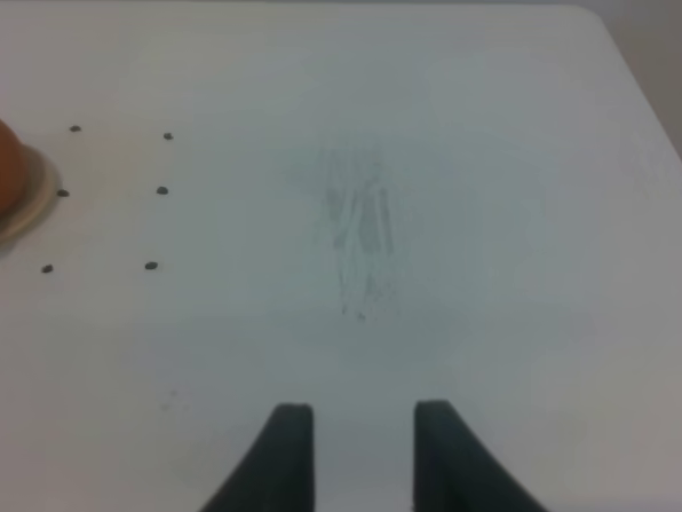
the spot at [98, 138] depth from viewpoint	54.4cm
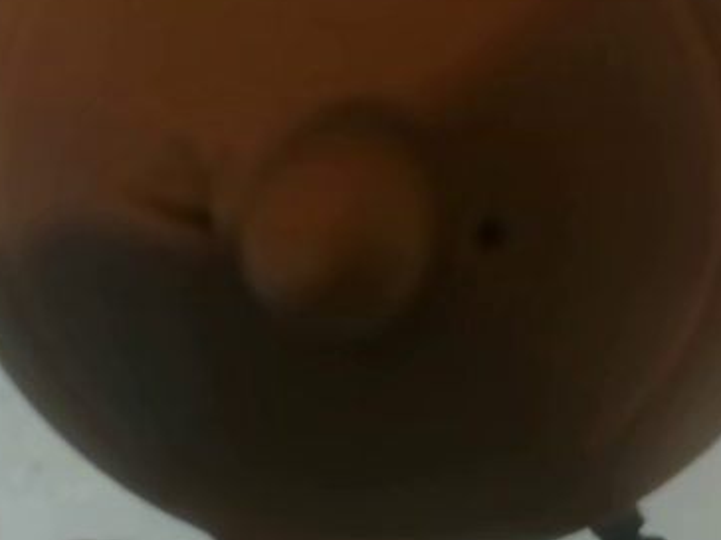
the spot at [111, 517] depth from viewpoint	17.2cm
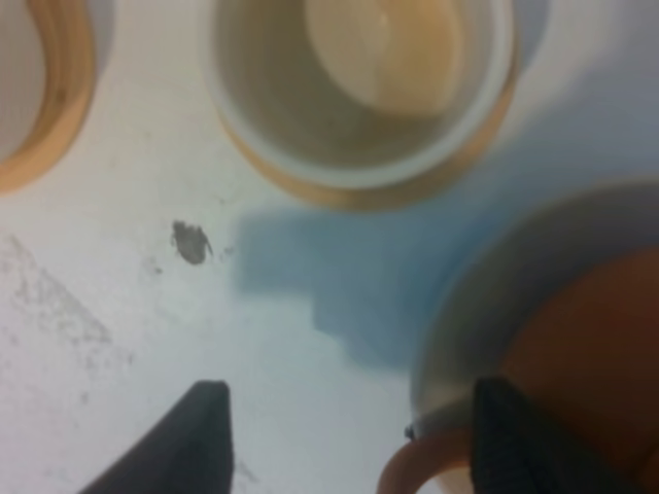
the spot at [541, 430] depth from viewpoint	9.5cm
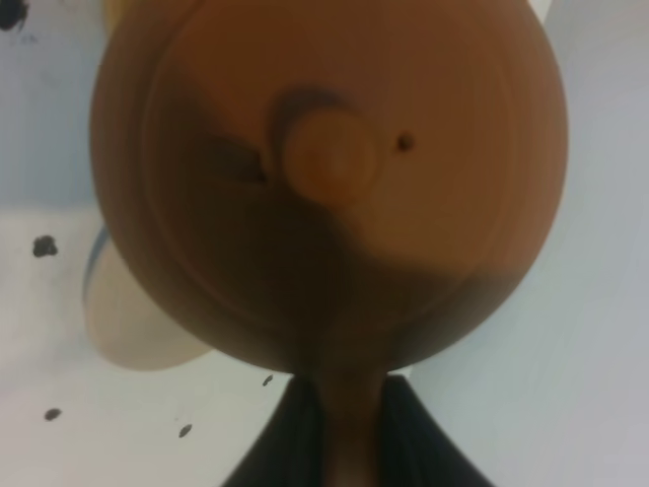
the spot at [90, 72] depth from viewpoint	19.3cm
